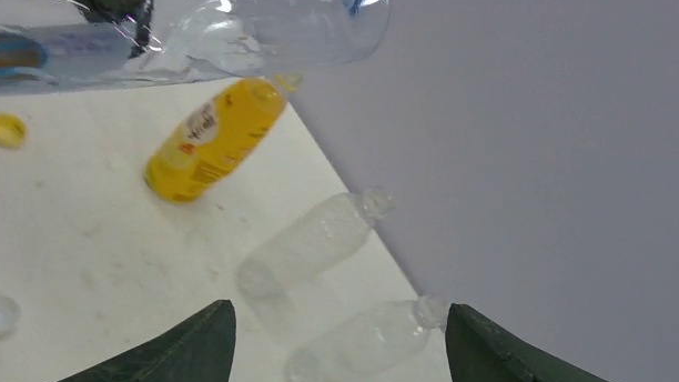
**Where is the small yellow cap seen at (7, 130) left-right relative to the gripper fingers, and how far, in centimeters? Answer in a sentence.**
The sideways correction needed to align the end effector with the small yellow cap seen at (7, 130) is 31.1 centimeters left.

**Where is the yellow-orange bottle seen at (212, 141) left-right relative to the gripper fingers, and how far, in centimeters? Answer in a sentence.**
The sideways correction needed to align the end effector with the yellow-orange bottle seen at (212, 141) is 13.1 centimeters left.

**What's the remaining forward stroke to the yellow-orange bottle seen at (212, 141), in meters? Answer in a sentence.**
The forward offset of the yellow-orange bottle seen at (212, 141) from the gripper's fingertips along the gripper's pointing direction is 0.303 meters.

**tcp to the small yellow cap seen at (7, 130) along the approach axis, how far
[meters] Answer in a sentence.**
Looking down the gripper's axis, the fingertips are behind the small yellow cap seen at (7, 130) by 0.282 meters.

